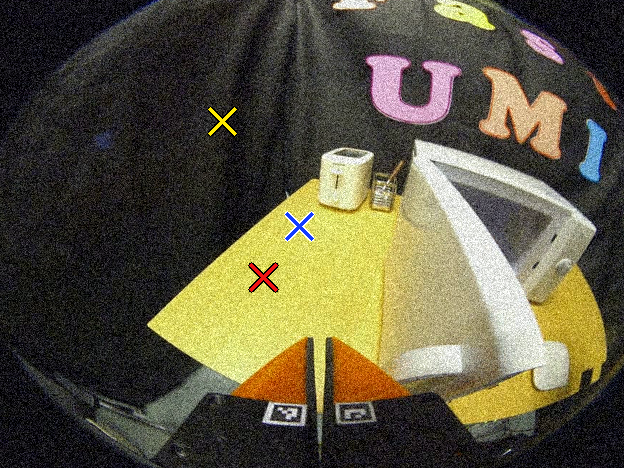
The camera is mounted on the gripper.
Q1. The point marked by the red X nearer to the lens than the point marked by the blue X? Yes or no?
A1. Yes.

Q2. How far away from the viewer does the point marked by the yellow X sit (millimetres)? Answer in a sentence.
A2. It's about 543 millimetres away.

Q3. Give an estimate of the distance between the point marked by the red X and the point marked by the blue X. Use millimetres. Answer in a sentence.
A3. They're about 201 millimetres apart.

